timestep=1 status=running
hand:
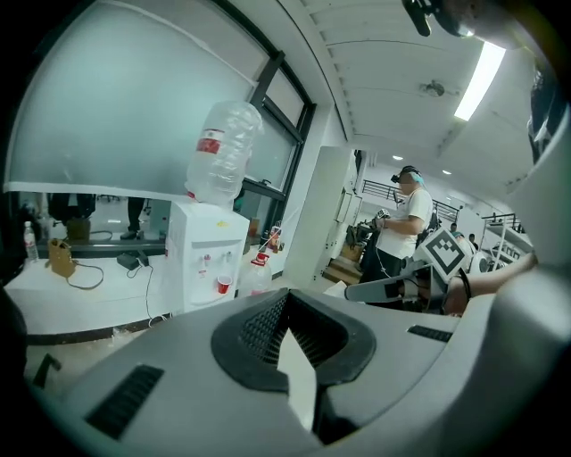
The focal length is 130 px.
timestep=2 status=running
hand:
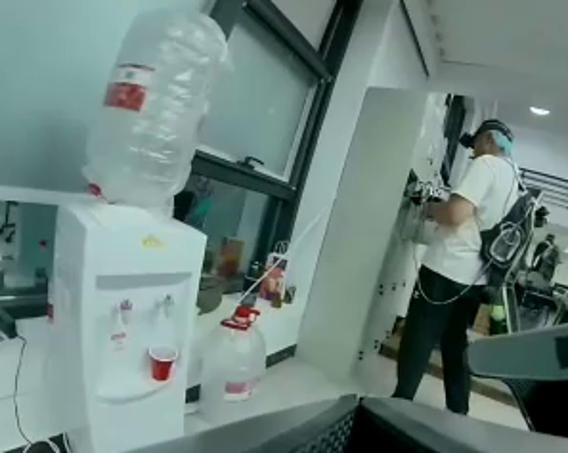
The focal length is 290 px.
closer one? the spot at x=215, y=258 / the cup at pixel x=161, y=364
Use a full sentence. Comparing how far the spot at x=215, y=258 and the cup at pixel x=161, y=364 are from the camera, the nearer is the cup at pixel x=161, y=364.
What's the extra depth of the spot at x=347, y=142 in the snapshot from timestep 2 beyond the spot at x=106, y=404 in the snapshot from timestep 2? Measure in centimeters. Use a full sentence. From the camera, the spot at x=347, y=142 in the snapshot from timestep 2 is more distant than the spot at x=106, y=404 in the snapshot from timestep 2 by 123 cm.
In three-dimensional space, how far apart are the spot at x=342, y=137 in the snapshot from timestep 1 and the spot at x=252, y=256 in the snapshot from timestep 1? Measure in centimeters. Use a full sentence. Going straight from the spot at x=342, y=137 in the snapshot from timestep 1 to the spot at x=252, y=256 in the snapshot from timestep 1 covers 271 cm.
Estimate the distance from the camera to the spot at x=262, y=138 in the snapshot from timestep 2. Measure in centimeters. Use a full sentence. The distance between the lens and the spot at x=262, y=138 in the snapshot from timestep 2 is 173 cm.
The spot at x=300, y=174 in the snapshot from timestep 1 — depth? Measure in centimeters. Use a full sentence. Relative to the camera, the spot at x=300, y=174 in the snapshot from timestep 1 sits at a depth of 176 cm.
